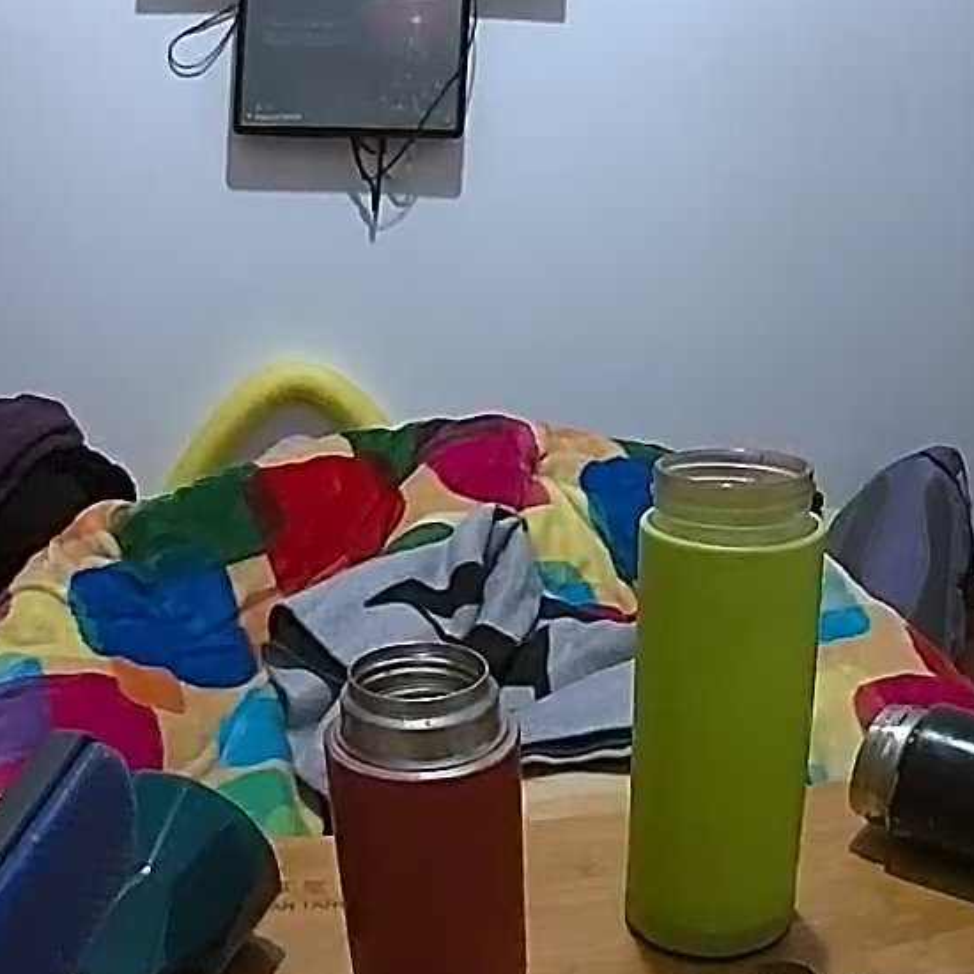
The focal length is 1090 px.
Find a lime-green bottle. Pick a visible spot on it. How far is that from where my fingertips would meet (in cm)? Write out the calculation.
Where the fingertips would meet: at (588, 716), depth: about 13.1 cm
Lime-green bottle: at (730, 544), depth: about 33.7 cm
Forward = object depth - fingertip depth = 33.7 - 13.1 = 20.6 cm
Right of the fingertips: about 4.4 cm
Down from the fingertips: about 0.0 cm
Straight-line distance = sqrt(forward^2 + right^2 + down^2) = sqrt(20.6^2 + 4.4^2 + 0.0^2) = 21.1 cm
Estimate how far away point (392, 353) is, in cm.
195.7
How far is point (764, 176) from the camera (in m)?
2.025
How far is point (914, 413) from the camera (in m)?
2.213
